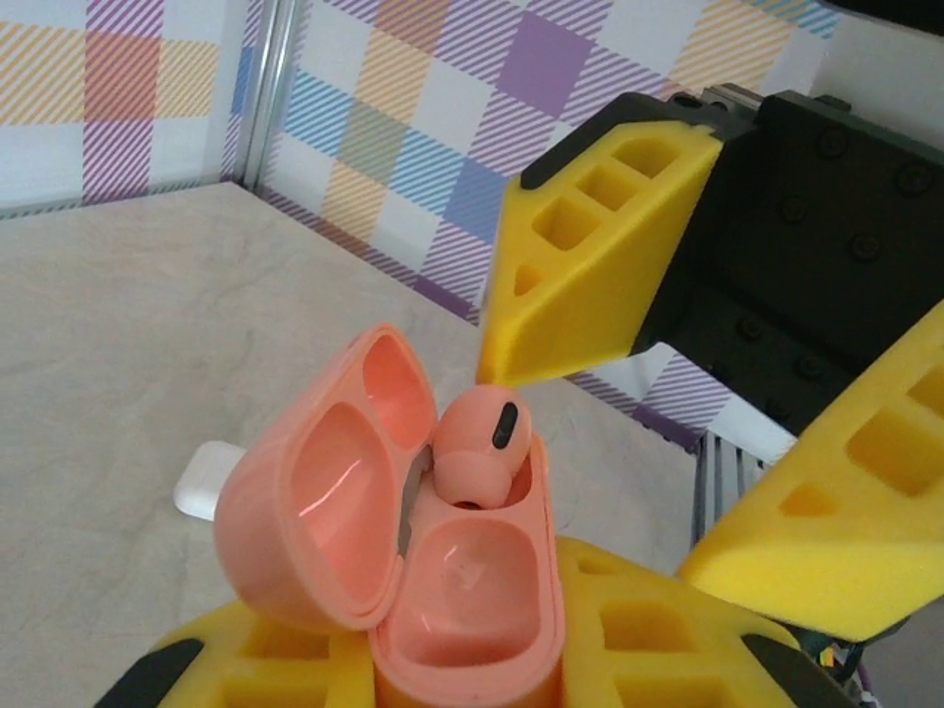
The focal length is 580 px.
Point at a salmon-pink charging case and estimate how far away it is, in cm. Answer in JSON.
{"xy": [463, 618], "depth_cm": 6.8}
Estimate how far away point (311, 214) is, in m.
0.852
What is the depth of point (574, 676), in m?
0.056
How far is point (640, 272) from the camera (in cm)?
12.1
